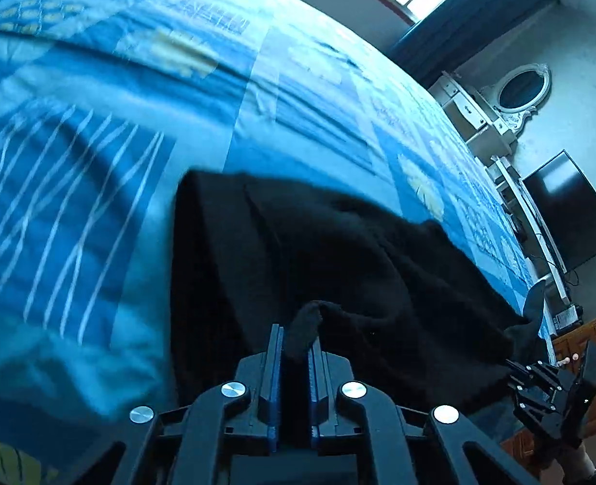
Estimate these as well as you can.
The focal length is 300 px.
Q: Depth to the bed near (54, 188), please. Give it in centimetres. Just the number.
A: 12.7
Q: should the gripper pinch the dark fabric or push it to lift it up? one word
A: pinch
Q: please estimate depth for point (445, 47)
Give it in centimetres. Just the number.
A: 240.3
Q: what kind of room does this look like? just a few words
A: a bedroom
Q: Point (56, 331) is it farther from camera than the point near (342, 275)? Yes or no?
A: No
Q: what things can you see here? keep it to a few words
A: black cloth, bed, oval mirror, tv, white dresser, grippers
